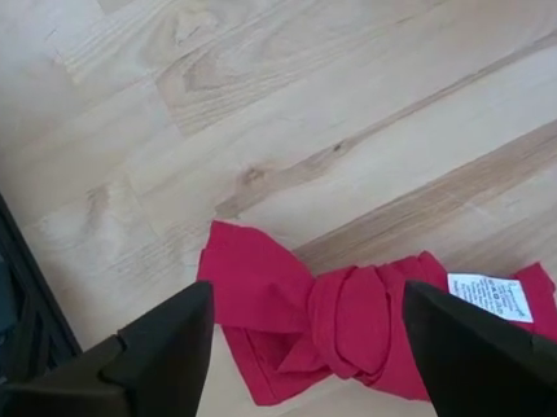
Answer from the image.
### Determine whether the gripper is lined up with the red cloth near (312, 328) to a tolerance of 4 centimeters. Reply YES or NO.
NO

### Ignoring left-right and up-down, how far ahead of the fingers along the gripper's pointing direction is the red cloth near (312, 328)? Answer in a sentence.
The red cloth near (312, 328) lies ahead of the gripper tips, along the gripper axis, by 98 millimeters.

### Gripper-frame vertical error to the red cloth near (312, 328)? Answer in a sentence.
For the arm to point straight at the red cloth near (312, 328), its up/down shift in the gripper's own frame is 72 millimeters down.

